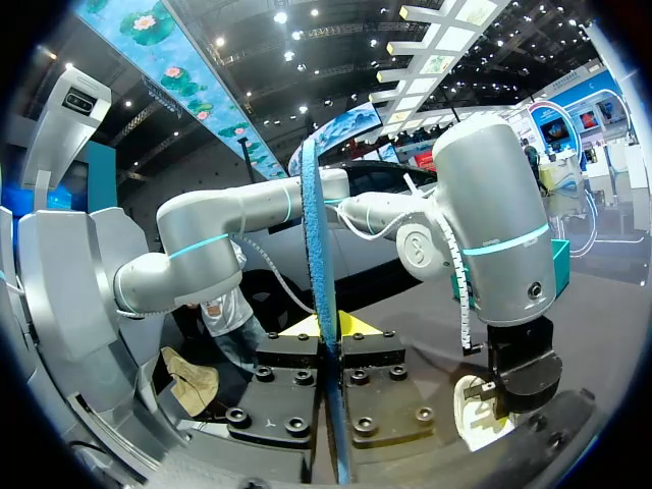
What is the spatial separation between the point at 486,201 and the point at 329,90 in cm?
687.4

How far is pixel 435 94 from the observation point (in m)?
6.153

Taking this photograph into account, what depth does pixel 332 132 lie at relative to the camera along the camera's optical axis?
6352 millimetres

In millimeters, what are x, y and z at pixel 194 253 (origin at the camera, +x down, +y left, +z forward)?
(30, 222, 301)

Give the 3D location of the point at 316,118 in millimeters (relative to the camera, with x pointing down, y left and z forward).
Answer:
(-3757, 466, 6283)

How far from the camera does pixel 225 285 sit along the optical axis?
1.093 feet

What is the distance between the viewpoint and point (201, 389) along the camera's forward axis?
3.772ft

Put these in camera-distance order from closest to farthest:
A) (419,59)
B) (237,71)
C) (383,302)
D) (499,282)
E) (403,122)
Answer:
1. (499,282)
2. (383,302)
3. (237,71)
4. (419,59)
5. (403,122)

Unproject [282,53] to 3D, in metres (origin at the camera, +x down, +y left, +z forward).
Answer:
(-4.477, 1.185, 3.846)

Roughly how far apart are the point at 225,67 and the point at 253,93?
120.3cm

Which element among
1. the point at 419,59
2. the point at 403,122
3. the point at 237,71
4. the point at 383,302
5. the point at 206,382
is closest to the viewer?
the point at 383,302

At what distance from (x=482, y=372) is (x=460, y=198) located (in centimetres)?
43.7

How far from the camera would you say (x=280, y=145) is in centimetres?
658.5

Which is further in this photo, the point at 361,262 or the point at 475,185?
the point at 361,262

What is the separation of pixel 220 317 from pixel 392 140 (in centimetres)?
736.1

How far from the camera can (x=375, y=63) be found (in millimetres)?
4739

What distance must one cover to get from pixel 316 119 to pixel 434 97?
14.961 feet

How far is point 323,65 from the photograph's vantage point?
454.4cm

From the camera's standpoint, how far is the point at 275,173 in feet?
22.791

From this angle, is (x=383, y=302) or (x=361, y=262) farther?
(x=361, y=262)

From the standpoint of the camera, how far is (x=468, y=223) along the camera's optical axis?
0.160 metres

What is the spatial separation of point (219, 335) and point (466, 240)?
154.8 cm

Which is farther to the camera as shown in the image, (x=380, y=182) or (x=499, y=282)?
(x=380, y=182)
